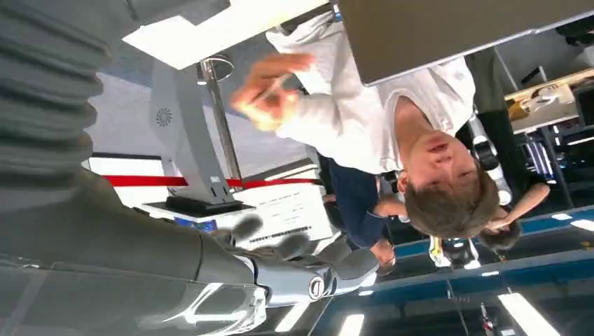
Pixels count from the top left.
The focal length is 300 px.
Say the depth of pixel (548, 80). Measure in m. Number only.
2.08
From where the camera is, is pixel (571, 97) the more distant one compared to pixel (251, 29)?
yes
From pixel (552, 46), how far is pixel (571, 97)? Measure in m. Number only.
0.39
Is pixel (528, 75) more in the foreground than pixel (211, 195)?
no
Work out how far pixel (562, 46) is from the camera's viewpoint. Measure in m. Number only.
2.04
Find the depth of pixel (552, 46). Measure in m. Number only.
2.06
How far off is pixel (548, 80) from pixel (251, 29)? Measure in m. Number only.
2.41
